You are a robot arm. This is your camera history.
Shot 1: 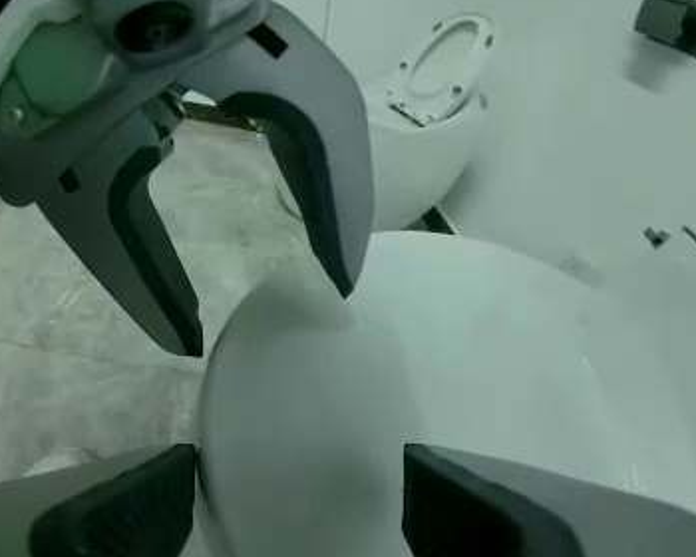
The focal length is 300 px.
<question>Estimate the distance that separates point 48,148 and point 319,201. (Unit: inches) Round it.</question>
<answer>It comes to 4 inches.</answer>
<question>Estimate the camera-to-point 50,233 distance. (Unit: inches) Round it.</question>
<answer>About 22 inches from the camera.</answer>
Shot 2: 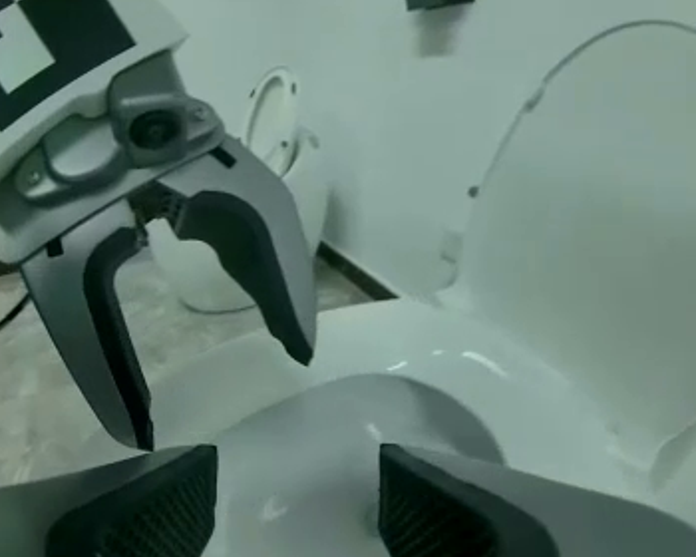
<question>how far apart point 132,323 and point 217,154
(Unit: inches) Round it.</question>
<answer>Somewhere around 40 inches.</answer>
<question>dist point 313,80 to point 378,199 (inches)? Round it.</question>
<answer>About 27 inches, straight-line.</answer>
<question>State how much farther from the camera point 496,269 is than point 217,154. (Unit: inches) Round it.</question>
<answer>I'd say 11 inches.</answer>
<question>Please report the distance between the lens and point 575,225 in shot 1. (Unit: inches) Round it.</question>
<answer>Around 31 inches.</answer>
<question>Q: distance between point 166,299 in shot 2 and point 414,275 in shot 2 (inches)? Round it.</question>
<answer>About 36 inches.</answer>
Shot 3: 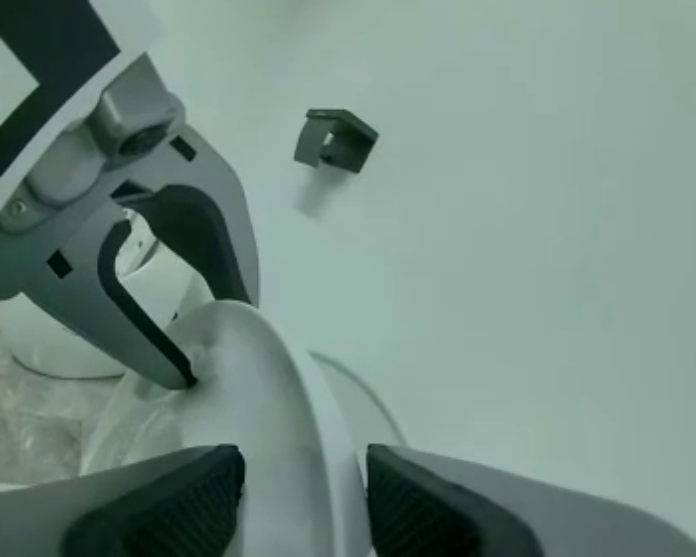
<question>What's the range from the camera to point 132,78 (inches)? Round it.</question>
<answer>3 inches, roughly.</answer>
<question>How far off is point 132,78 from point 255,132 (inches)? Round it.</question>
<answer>That's roughly 50 inches.</answer>
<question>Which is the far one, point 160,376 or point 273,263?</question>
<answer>Point 273,263 sits farther back.</answer>
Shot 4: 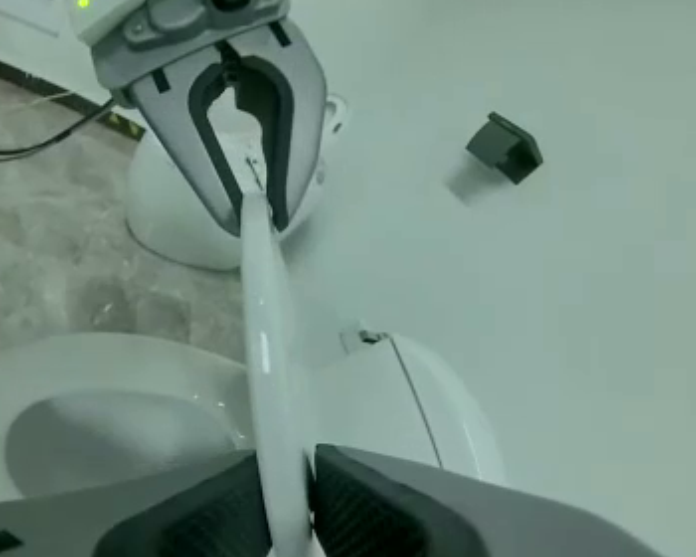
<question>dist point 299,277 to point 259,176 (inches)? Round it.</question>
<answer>Around 18 inches, point to point.</answer>
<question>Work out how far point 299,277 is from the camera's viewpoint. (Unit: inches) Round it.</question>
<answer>Maybe 51 inches.</answer>
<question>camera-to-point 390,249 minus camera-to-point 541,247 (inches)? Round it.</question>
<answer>13 inches behind.</answer>
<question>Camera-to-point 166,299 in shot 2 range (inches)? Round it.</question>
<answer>Roughly 40 inches.</answer>
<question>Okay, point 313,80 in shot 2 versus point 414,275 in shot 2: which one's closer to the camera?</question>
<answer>Point 414,275 in shot 2 is in front.</answer>
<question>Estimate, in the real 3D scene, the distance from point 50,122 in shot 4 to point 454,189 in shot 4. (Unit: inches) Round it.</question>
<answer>roughly 67 inches</answer>
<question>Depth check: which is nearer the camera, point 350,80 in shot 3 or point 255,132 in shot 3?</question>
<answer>The closer one is point 350,80 in shot 3.</answer>
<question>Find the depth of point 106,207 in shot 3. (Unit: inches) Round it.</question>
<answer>About 4 inches from the camera.</answer>
